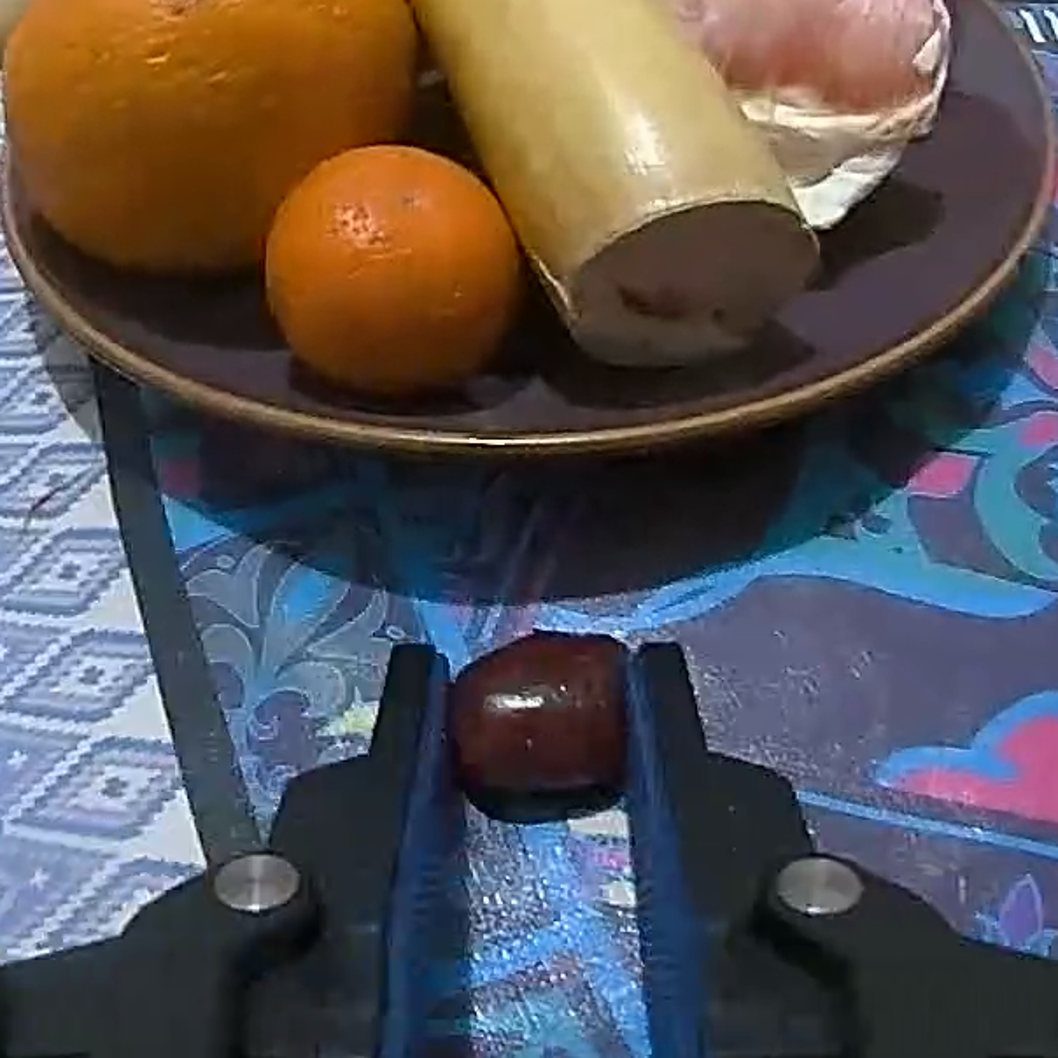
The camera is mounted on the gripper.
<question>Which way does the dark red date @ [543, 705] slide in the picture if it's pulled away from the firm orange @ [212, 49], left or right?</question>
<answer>right</answer>
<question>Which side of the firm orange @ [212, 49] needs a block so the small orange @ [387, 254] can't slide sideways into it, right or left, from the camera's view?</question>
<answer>right</answer>
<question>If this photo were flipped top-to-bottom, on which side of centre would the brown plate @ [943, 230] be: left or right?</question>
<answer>right</answer>
